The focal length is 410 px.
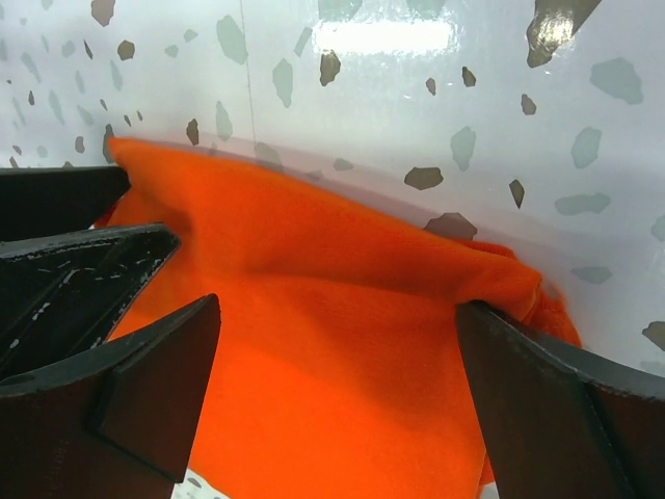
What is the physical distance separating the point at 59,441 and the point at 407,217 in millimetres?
121

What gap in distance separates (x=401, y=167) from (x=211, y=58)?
95 mm

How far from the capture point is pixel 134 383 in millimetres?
88

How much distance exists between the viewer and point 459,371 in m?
0.153

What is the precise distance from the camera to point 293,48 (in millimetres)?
150

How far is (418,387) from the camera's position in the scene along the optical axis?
0.529ft

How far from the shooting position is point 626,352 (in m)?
0.132

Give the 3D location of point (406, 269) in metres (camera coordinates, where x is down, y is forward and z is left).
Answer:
(0.005, 0.142, -0.023)

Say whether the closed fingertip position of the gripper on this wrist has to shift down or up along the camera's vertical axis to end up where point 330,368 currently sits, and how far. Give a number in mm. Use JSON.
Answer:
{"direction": "down", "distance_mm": 32}

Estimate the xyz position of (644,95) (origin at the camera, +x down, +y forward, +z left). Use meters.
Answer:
(-0.041, 0.104, -0.078)

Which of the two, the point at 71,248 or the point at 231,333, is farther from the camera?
the point at 231,333

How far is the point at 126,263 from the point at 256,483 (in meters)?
0.166

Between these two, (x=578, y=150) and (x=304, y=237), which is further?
(x=304, y=237)

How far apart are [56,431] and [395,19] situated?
0.136 metres

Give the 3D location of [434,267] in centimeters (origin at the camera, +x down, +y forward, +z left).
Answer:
(0.4, 13.6, -3.1)

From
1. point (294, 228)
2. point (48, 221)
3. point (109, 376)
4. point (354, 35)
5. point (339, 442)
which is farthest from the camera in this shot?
point (48, 221)

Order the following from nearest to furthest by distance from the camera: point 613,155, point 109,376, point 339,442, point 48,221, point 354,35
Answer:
point 109,376
point 613,155
point 354,35
point 339,442
point 48,221

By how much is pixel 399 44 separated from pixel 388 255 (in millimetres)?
69

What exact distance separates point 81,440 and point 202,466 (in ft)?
0.769

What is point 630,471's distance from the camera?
0.063m

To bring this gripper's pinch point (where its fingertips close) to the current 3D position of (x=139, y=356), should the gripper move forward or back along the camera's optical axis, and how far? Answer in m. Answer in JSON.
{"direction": "back", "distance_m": 0.059}

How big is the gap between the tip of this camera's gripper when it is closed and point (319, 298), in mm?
22

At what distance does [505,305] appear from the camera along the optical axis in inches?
5.00

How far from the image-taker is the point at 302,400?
199 millimetres

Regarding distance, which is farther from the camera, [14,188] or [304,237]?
[14,188]

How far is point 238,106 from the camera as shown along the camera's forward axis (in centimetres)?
17.3

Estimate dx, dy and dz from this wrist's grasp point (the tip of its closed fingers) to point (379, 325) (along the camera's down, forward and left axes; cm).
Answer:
(1.0, 1.1, -1.7)
